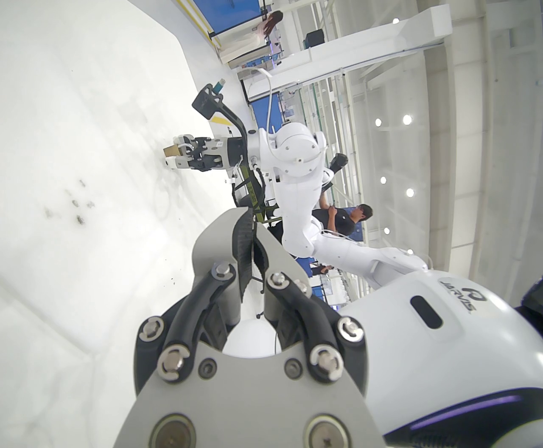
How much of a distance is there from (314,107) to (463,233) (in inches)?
165.15

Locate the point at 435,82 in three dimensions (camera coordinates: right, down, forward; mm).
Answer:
(2938, -2364, 3064)

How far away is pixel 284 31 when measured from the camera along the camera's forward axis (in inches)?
171.06

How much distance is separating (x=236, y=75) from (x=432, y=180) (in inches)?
196.13

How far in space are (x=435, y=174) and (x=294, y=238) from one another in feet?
15.11

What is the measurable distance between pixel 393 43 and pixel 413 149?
1.93 metres

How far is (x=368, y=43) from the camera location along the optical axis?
3330 mm

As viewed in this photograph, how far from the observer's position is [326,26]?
4.18 metres

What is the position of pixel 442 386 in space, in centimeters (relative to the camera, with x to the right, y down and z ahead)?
(24.3, 20.9, 23.9)

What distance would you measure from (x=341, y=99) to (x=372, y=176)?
6.720 ft

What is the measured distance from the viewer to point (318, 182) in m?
0.40

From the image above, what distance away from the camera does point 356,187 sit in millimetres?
5441

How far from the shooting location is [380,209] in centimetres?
535.1

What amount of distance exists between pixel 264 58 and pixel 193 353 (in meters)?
5.63

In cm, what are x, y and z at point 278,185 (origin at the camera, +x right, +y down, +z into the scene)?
(4.6, -8.5, 42.3)

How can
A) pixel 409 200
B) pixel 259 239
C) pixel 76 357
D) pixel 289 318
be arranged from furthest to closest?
pixel 409 200 > pixel 76 357 > pixel 259 239 > pixel 289 318

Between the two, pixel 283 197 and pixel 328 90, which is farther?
pixel 328 90

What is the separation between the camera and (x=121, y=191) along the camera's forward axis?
0.29 m

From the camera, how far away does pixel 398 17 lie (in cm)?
312.1

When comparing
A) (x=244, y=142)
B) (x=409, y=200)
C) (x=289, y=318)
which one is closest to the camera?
(x=289, y=318)

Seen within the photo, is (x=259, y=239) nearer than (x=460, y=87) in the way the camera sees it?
Yes

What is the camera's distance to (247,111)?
5187mm

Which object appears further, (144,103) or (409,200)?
(409,200)
